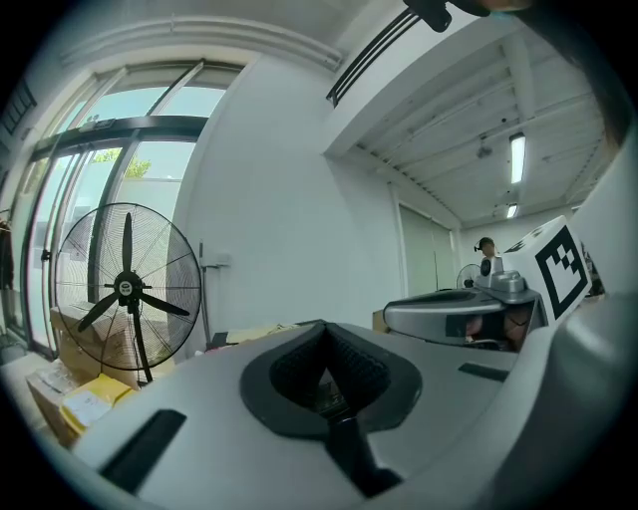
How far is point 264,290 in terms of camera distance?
3.191 feet

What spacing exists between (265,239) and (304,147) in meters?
1.008

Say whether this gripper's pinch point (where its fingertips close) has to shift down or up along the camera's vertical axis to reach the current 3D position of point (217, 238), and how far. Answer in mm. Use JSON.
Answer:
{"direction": "up", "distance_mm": 147}

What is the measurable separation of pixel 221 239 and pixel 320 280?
784 millimetres

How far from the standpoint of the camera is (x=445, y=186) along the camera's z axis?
2286 mm

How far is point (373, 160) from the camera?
1.730 m

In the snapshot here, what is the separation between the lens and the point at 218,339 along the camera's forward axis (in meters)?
0.529

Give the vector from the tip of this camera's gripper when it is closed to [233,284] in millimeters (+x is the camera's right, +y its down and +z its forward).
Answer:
(-567, 149, 768)

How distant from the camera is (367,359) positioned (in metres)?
0.062

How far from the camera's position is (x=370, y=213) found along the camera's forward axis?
5.436 feet

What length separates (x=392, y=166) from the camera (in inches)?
76.79

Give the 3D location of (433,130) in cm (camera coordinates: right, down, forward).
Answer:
(128.7, -140.4, 119.5)

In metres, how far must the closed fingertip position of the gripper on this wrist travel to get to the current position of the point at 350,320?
1.347

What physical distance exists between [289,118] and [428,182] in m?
2.499

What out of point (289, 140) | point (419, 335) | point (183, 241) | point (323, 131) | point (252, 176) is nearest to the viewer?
point (419, 335)

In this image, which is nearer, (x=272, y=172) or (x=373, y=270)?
(x=272, y=172)

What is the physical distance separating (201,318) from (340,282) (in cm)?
106.4

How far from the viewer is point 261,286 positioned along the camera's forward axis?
966mm

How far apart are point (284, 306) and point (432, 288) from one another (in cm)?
308.9

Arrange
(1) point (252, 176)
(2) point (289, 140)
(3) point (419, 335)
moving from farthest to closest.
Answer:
(2) point (289, 140), (1) point (252, 176), (3) point (419, 335)

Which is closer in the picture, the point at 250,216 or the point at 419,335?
the point at 419,335

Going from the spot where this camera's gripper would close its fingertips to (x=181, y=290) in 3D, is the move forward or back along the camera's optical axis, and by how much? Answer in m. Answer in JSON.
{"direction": "forward", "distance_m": 0.508}

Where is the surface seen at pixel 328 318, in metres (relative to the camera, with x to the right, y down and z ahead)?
(0.063, 0.544, 1.190)

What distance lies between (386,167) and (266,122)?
1636mm

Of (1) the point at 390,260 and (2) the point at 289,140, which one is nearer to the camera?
(2) the point at 289,140

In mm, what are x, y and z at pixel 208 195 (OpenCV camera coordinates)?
(-761, -390, 850)

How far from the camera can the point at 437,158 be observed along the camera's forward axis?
5.343 feet
